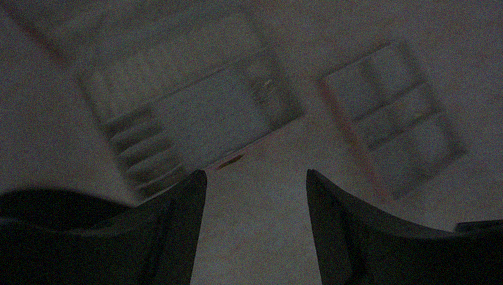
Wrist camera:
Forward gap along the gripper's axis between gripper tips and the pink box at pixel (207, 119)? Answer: Estimated 138 mm.
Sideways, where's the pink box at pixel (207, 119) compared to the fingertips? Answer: My estimate is 57 mm to the left.
